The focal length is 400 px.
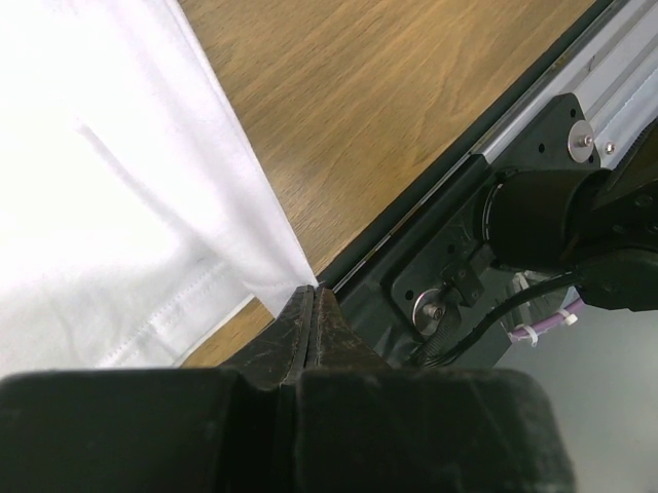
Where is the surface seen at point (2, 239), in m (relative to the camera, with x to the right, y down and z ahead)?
(-0.126, -0.005, 0.153)

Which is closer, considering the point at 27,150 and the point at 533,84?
the point at 27,150

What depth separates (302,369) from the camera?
0.250 ft

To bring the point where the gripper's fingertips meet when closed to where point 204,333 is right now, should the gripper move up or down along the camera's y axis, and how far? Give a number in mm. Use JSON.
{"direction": "down", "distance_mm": 23}

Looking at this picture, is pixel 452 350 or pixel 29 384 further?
pixel 452 350

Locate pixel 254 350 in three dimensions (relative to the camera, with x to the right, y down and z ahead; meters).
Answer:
(-0.017, 0.022, 0.088)

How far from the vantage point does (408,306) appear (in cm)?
24.1

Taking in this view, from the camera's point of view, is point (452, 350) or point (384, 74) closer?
point (384, 74)

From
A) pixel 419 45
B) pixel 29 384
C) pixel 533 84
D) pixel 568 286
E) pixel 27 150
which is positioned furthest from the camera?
pixel 533 84

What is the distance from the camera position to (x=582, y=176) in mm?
209

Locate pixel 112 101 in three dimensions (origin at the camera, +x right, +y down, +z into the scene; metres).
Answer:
(-0.089, -0.061, 0.162)

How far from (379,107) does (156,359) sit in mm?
172

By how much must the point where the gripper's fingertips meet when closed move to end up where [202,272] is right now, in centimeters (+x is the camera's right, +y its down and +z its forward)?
(-5.6, -0.7, 4.1)

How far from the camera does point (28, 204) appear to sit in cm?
15.4

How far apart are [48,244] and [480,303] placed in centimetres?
24.0

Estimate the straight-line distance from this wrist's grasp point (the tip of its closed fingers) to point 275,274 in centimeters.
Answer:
5.2

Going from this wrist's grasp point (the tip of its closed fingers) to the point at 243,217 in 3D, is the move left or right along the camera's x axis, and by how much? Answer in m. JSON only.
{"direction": "left", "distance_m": 0.036}

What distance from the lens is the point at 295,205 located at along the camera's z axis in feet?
0.681

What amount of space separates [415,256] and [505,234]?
0.055 metres

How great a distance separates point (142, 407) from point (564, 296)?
0.341 m

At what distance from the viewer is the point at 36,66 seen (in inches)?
5.86

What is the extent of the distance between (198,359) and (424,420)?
18.4cm

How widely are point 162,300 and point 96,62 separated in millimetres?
102

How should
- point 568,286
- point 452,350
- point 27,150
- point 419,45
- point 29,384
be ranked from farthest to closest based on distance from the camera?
1. point 452,350
2. point 419,45
3. point 568,286
4. point 27,150
5. point 29,384

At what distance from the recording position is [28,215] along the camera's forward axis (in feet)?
0.508

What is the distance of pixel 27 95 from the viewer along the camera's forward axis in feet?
0.489

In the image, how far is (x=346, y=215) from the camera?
0.222m
